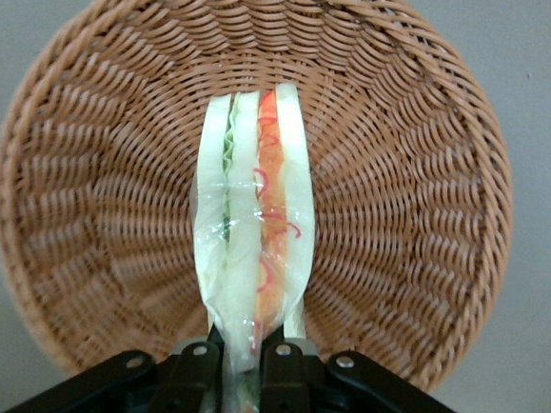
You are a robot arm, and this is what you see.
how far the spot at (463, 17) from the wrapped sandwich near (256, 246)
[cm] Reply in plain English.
Straight-line distance, the spot at (463, 17) to the wrapped sandwich near (256, 246): 20.3 cm.
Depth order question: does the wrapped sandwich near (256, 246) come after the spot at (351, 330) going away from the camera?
no
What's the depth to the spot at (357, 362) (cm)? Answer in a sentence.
In camera coordinates, the spot at (357, 362) has a depth of 10.9 cm.
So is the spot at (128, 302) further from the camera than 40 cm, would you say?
no
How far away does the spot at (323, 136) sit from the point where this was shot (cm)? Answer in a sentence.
Measured from the camera, the spot at (323, 136) is 23.4 cm away.
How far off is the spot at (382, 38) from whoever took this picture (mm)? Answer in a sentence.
From where the picture was taken, the spot at (382, 38) is about 188 mm away.
